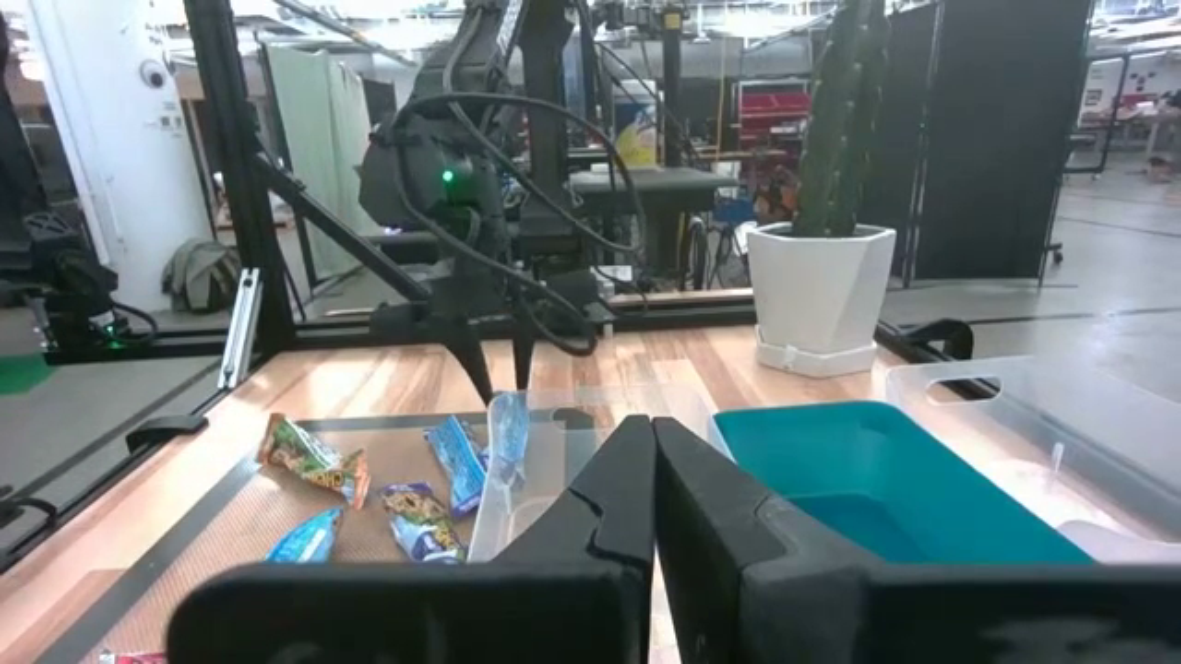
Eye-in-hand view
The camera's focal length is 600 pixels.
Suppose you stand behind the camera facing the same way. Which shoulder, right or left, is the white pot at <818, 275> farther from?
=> left
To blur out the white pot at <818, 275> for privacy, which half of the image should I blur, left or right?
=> right
